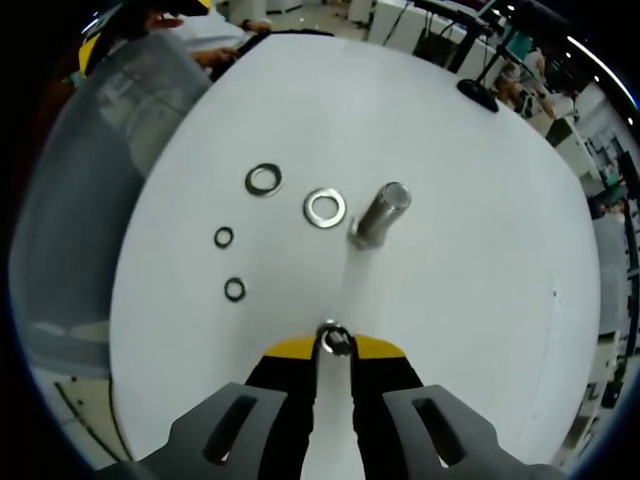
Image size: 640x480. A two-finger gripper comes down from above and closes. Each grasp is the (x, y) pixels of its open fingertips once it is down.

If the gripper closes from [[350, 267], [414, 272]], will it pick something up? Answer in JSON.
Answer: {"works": false, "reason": "misses"}

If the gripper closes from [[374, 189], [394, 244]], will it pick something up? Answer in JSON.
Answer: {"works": true}

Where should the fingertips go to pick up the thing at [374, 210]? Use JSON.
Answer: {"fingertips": [[367, 179], [394, 258]]}

